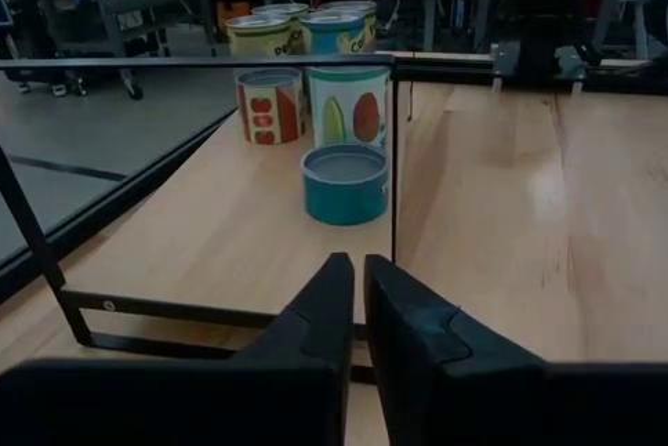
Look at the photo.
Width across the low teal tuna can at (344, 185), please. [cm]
approx. 5.8 cm
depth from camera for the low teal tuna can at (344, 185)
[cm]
approx. 29.9 cm
